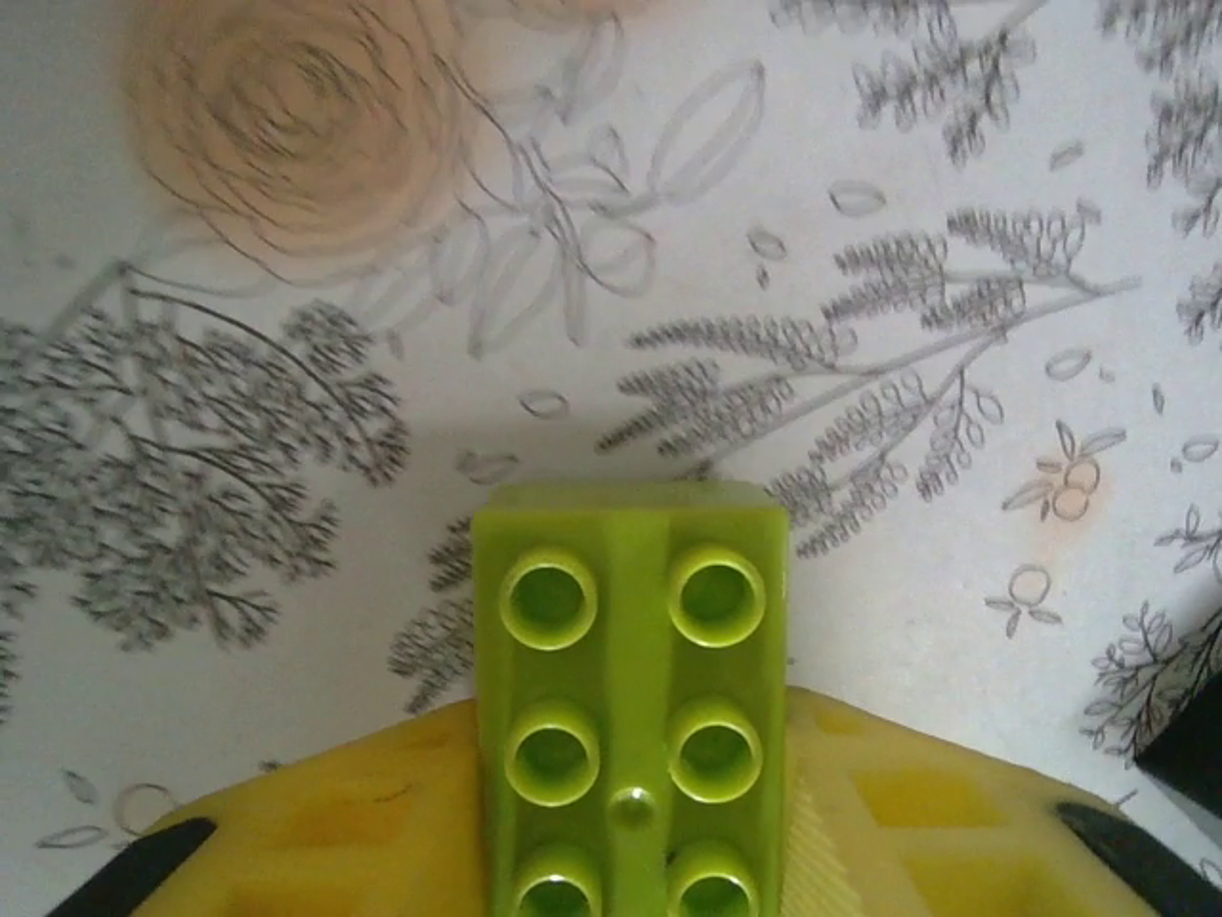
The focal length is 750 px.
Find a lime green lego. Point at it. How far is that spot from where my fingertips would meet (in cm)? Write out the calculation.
Where the fingertips would meet: at (631, 732), depth: about 9.4 cm
Lime green lego: at (631, 600), depth: about 7.7 cm
Forward = object depth - fingertip depth = 7.7 - 9.4 = -1.7 cm
Right of the fingertips: about 0.0 cm
Down from the fingertips: about -2.0 cm
Straight-line distance = sqrt(forward^2 + right^2 + down^2) = sqrt((-1.7)^2 + 0.0^2 + (-2.0)^2) = 2.6 cm
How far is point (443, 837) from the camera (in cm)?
6.8
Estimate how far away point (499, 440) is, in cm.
9.3
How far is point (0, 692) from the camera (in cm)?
9.0
